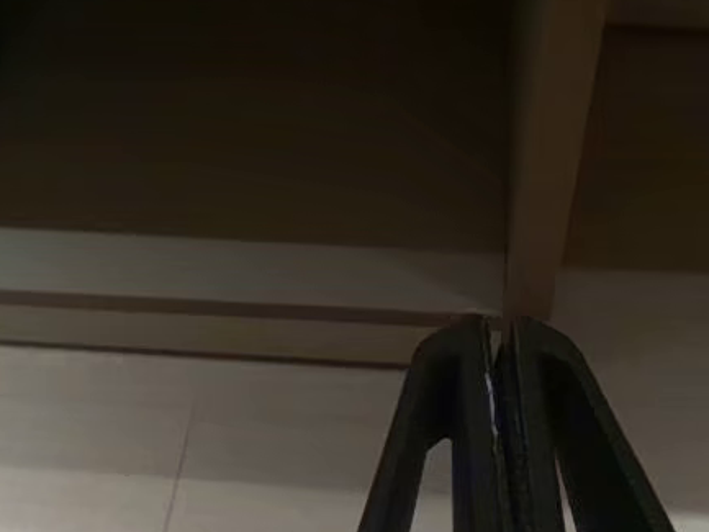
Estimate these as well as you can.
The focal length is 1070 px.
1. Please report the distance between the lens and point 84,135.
105.2 centimetres.
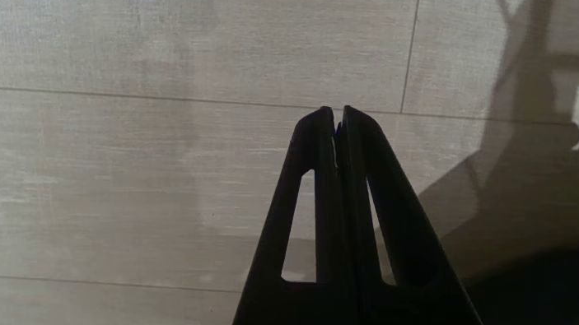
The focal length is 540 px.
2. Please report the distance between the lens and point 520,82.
43.6 centimetres.
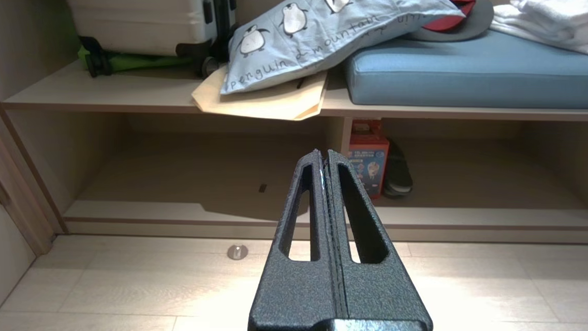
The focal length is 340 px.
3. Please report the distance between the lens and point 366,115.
77.8 centimetres.
